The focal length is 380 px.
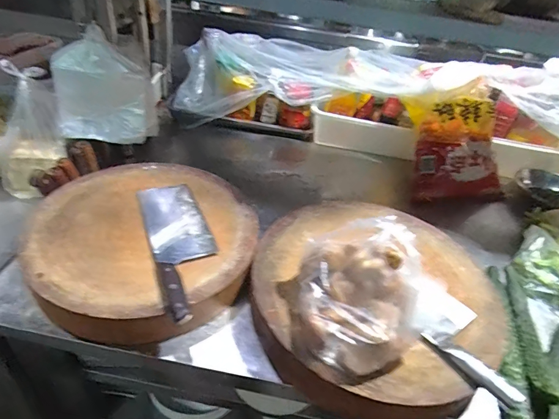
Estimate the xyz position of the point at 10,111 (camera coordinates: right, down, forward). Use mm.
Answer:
(-709, -258, 987)

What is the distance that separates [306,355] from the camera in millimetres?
551

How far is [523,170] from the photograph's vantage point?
1153 millimetres

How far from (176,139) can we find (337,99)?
1.801ft

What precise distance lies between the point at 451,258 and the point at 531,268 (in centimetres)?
22.3

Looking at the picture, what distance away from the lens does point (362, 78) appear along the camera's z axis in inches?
45.80

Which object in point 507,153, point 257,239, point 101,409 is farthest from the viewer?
point 507,153

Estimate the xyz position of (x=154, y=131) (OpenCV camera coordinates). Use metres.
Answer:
(-0.325, -0.204, 0.975)

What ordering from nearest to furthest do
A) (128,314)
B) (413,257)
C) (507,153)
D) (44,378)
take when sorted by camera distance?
(413,257) < (128,314) < (44,378) < (507,153)

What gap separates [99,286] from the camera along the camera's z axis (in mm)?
612

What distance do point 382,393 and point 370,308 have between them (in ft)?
0.386

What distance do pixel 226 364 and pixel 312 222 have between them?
0.329 meters

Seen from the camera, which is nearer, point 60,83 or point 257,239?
point 257,239

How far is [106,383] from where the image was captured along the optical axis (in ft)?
3.060

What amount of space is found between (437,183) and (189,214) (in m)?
0.704

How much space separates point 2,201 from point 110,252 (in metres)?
0.424

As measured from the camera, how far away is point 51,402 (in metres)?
0.947

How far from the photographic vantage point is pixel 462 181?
1.045 meters

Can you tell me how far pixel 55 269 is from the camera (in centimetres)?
62.6

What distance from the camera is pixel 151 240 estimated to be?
2.281ft

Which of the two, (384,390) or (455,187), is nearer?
(384,390)

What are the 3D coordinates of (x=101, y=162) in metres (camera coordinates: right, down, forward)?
(-0.480, -0.128, 1.014)

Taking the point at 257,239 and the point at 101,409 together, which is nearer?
the point at 257,239
